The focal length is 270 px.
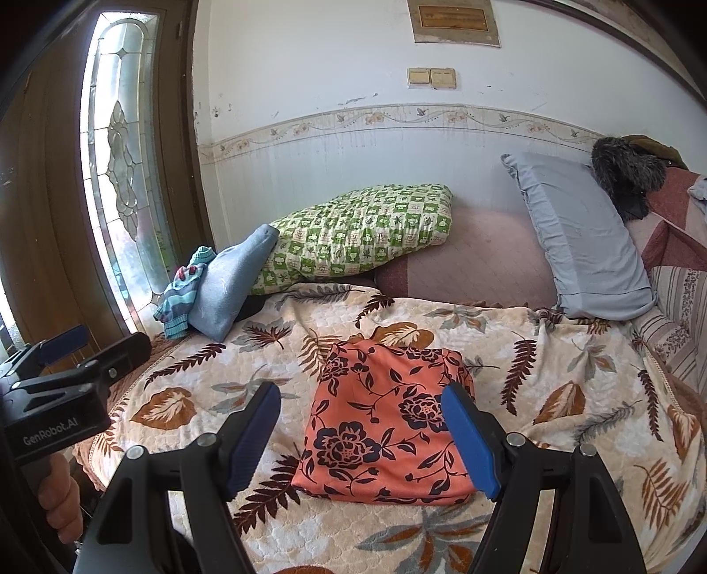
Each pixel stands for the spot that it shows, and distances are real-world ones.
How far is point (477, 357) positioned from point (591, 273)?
39.1cm

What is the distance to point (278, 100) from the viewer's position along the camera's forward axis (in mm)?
840

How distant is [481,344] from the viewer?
1.775 feet

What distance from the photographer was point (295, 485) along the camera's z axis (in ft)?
0.884

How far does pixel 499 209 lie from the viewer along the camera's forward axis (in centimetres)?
85.2

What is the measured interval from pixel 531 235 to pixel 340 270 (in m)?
0.566

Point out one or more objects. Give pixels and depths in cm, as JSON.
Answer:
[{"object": "coral floral garment", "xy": [389, 423], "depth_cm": 33.2}, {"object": "leaf-print blanket", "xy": [574, 365], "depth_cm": 43.7}]

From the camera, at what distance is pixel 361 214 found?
702 mm

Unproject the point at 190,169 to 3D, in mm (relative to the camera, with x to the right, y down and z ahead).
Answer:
(-768, -649, 940)

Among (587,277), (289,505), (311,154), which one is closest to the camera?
(289,505)

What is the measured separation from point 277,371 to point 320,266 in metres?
0.306

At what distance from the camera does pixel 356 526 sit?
0.821ft

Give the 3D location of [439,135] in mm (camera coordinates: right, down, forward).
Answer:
(287, -624, 785)

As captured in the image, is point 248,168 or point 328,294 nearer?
point 328,294

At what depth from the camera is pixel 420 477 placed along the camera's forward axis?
0.272m

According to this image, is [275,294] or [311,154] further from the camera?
[311,154]

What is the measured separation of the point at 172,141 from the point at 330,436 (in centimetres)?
127.9

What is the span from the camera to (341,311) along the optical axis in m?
0.677
